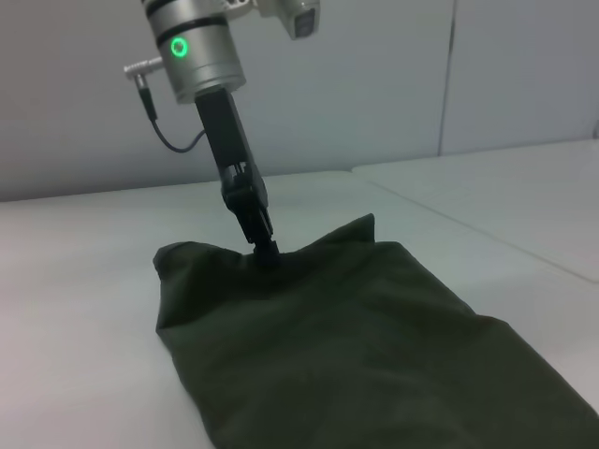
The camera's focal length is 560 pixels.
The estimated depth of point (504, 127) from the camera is 1042 millimetres.
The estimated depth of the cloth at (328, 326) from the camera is 440 millimetres.
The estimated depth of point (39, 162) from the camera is 757 millimetres.
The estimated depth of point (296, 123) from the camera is 876 millimetres.
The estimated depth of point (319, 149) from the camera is 908 millimetres.
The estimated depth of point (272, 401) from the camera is 357 millimetres.
